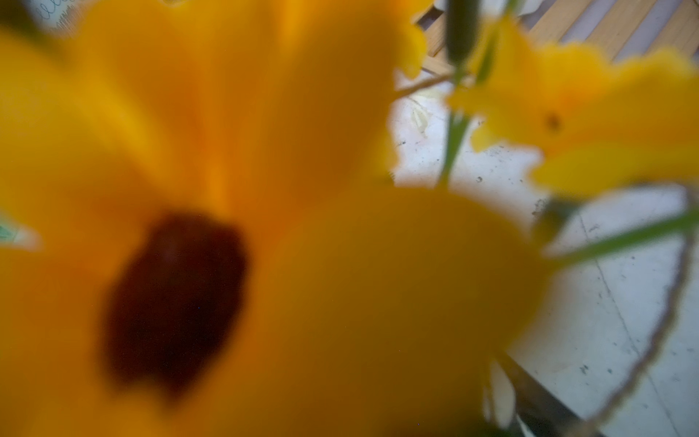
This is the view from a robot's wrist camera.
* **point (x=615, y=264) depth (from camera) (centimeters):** 12.5
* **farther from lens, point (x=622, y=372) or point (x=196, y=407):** point (x=622, y=372)
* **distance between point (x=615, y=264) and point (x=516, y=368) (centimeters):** 7.3
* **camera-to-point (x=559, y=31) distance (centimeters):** 16.2
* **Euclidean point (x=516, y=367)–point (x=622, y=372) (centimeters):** 4.3
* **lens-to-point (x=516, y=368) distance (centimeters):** 11.7
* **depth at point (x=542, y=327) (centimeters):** 12.2
